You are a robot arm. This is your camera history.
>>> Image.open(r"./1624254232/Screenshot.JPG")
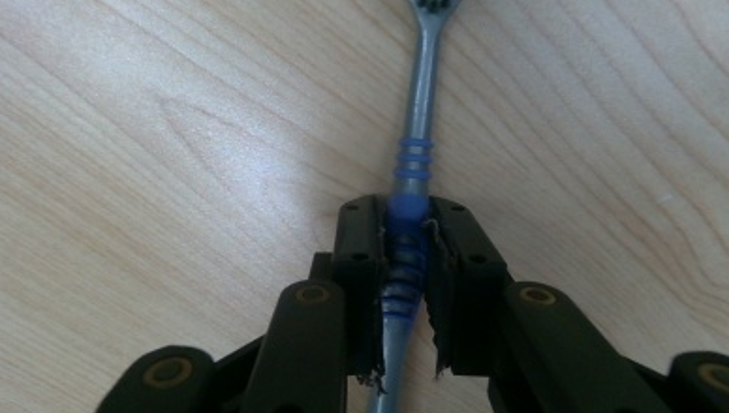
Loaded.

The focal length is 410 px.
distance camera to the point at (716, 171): 105 mm
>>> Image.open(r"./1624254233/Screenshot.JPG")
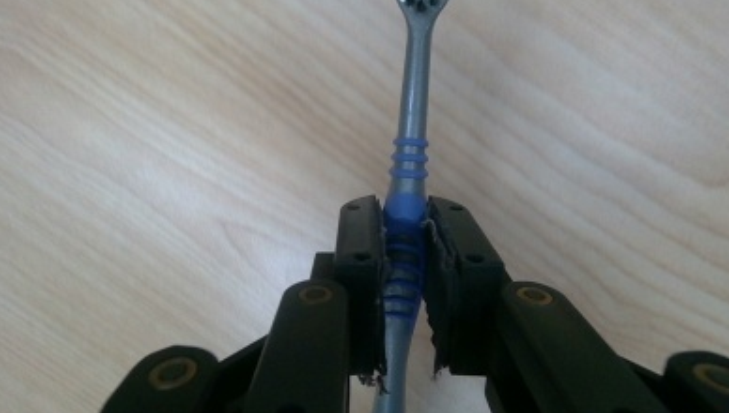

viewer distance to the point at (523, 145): 153 mm
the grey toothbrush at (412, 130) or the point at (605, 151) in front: the grey toothbrush at (412, 130)
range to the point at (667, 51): 150 mm
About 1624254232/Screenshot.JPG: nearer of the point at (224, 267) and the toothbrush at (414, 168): the toothbrush at (414, 168)
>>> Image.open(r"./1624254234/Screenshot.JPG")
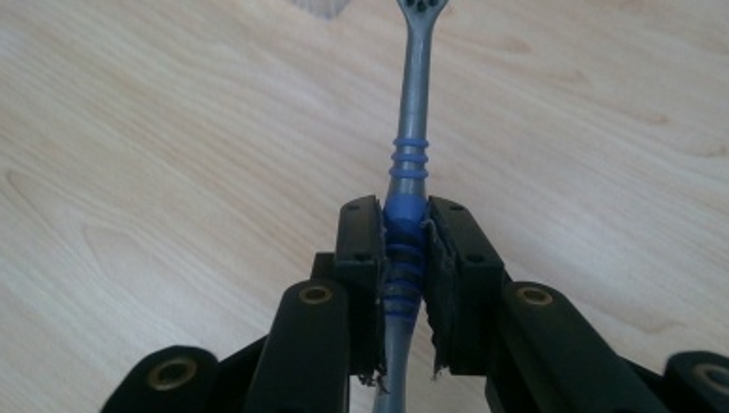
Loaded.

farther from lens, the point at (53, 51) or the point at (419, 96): the point at (53, 51)
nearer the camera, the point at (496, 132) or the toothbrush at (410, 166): the toothbrush at (410, 166)
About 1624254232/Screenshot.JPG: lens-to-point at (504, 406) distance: 71 mm
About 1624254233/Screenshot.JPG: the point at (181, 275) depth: 159 mm
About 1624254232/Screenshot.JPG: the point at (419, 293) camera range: 90 mm
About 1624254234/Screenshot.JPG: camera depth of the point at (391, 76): 235 mm
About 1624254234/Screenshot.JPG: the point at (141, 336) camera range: 202 mm
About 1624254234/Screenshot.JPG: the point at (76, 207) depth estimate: 221 mm
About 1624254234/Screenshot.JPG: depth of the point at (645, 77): 231 mm
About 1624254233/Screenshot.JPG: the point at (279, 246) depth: 158 mm
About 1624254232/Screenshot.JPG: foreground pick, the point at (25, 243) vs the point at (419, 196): the point at (419, 196)
